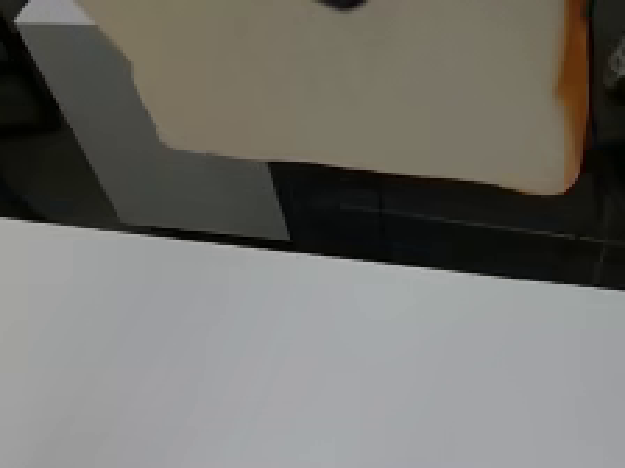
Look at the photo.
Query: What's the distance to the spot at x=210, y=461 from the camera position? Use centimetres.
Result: around 50.5 centimetres
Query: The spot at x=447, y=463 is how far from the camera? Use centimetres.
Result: around 47.9 centimetres
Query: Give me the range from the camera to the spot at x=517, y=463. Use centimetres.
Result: around 47.3 centimetres
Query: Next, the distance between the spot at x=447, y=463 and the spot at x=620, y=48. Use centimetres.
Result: around 150.7 centimetres
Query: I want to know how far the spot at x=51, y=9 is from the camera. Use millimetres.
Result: around 1405 millimetres
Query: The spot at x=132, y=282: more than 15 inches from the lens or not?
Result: yes
